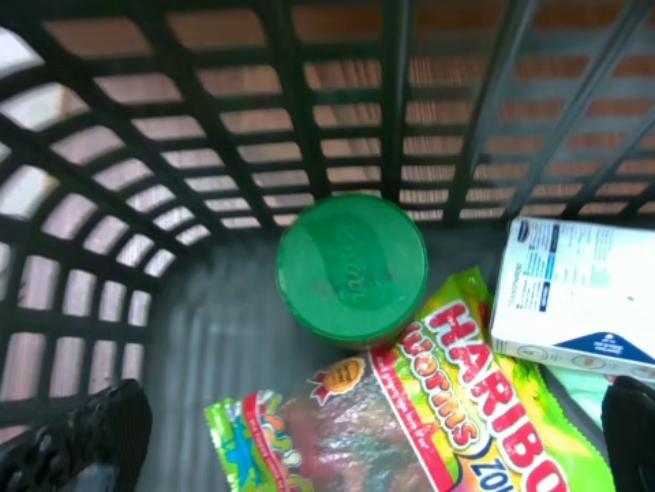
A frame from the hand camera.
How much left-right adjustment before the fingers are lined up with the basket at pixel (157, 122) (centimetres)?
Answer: left by 8.6
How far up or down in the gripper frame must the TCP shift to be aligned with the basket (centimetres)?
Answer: up by 4.0
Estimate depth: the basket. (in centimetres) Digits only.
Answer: 17.2
